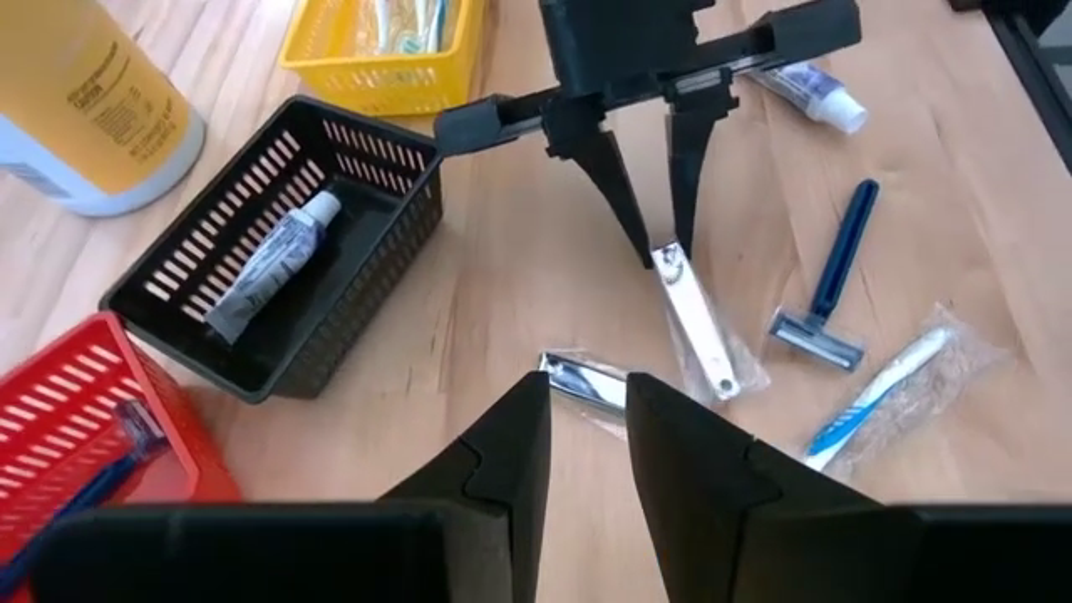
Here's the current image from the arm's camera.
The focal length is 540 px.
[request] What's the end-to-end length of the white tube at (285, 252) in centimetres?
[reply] 9.6
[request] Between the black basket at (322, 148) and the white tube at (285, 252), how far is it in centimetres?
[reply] 7.4
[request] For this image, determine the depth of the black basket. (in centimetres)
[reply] 32.6
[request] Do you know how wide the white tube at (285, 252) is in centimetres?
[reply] 2.4
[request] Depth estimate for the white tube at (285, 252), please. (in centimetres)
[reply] 29.4
